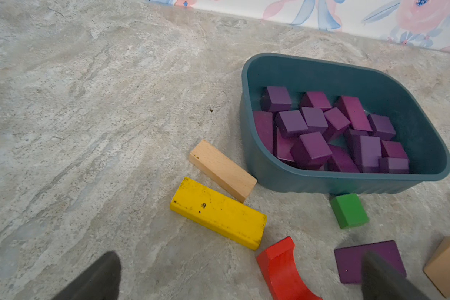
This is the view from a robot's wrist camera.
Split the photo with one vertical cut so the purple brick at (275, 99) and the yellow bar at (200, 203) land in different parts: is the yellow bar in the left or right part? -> left
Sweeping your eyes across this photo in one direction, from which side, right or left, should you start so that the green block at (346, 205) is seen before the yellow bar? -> right
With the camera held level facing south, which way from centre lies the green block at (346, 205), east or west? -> west
